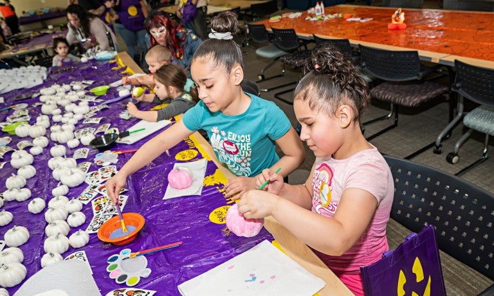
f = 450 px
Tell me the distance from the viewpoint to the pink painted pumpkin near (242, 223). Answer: About 1.126 meters.
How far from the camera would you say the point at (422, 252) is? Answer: About 0.993 meters.
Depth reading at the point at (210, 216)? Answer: About 1.230 meters.
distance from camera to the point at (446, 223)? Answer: About 1.165 meters.
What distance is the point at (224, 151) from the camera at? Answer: About 1.472 meters.
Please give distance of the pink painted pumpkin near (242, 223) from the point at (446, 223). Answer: About 0.526 meters.
